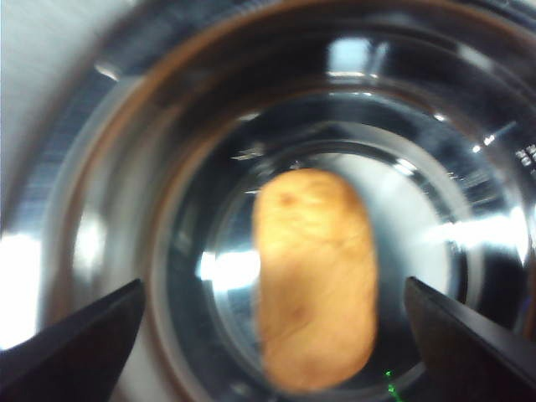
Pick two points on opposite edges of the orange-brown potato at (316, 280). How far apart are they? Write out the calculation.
True span ≈ 4.7 cm
Edge pixels: (257, 282), (377, 279)
Apparent span = √((377 - 257)² + (282 - 279)²) = 120 px
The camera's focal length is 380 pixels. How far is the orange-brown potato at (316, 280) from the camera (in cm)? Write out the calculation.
Depth = focal length × true span / apparent span = 380 × 4.7 / 120 = 14.9 cm
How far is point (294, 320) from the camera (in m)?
0.138
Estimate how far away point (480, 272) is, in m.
0.181
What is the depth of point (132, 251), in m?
0.179
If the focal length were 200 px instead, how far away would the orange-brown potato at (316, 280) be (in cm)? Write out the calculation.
Depth = focal length × true span / apparent span = 200 × 4.7 / 120 = 7.8 cm
